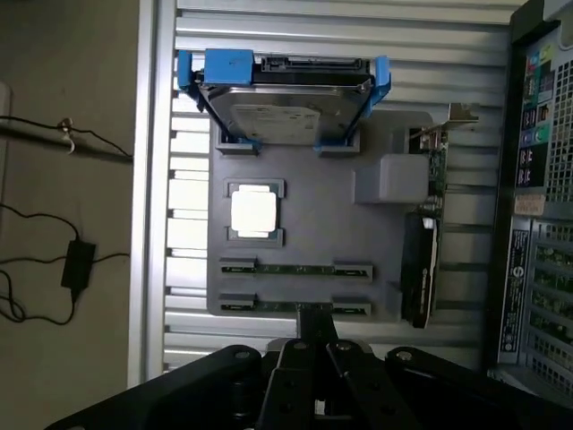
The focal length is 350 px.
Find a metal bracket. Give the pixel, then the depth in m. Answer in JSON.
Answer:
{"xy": [461, 114], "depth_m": 0.222}

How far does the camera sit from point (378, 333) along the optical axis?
35.6 cm

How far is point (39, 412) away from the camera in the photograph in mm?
1249

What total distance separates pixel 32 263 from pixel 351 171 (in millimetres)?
1306

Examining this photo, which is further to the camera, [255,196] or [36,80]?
[36,80]

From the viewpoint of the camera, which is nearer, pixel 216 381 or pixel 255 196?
pixel 216 381

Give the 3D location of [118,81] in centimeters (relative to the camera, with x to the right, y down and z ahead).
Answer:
(-56.4, -46.6, 117.9)

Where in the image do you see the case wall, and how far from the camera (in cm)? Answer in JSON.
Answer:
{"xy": [537, 224], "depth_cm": 32.2}

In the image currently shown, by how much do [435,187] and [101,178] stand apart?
3.891 ft

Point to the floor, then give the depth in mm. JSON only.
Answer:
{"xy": [67, 367], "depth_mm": 1234}

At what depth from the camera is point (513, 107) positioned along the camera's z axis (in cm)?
32.5

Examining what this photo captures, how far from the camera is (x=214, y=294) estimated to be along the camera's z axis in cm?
35.2

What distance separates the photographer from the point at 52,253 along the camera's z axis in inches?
47.70

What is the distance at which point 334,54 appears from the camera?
13.72 inches

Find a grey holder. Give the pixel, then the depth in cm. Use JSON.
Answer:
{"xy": [305, 193], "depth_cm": 34.4}

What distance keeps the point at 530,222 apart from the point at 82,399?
146.4 cm

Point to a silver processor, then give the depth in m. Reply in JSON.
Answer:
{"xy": [254, 212], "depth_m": 0.332}

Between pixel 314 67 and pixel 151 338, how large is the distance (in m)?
0.309

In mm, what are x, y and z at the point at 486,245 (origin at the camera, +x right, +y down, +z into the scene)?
(202, 27, 352)

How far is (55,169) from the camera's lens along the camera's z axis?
1197mm

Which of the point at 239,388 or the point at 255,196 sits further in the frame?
the point at 255,196

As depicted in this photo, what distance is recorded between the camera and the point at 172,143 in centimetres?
35.5
